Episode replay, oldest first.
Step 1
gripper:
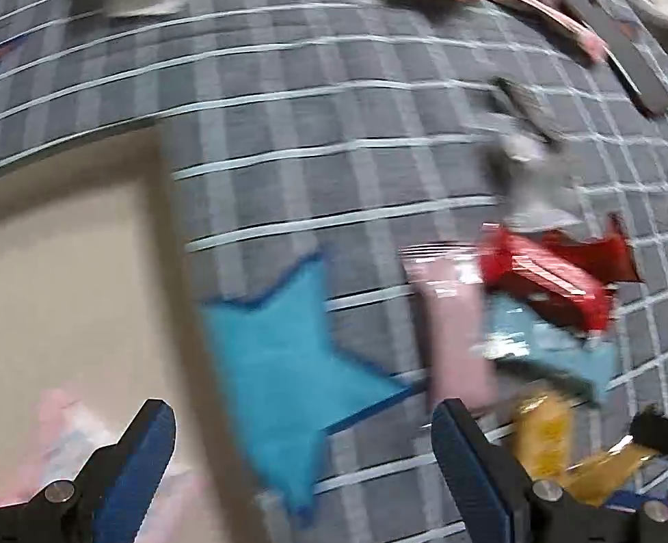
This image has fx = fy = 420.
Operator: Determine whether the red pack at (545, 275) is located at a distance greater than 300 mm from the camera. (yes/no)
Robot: no
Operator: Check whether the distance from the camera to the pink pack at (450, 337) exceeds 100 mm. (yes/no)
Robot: yes
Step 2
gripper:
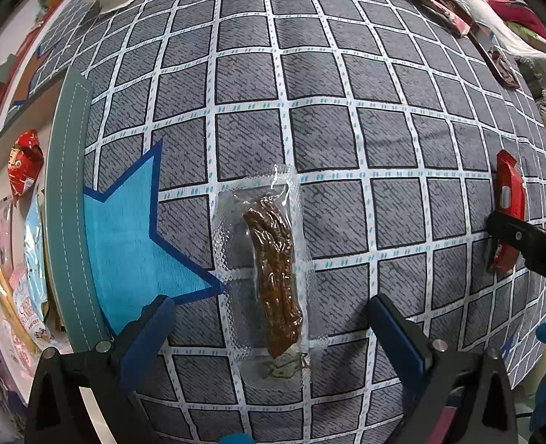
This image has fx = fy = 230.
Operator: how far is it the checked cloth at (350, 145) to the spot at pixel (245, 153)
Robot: 103 mm
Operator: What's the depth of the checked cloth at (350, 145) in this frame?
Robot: 208 mm
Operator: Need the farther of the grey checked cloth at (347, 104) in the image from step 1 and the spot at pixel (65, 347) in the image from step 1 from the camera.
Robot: the grey checked cloth at (347, 104) in the image from step 1
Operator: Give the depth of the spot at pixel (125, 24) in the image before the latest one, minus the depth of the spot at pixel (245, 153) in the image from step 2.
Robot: 34 mm
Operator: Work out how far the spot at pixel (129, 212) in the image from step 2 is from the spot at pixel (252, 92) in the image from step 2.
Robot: 173 mm
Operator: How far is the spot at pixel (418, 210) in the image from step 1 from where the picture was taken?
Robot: 227 mm
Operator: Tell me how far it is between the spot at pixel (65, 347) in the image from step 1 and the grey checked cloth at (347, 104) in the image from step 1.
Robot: 207 mm
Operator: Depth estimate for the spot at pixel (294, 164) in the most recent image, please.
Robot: 204 mm
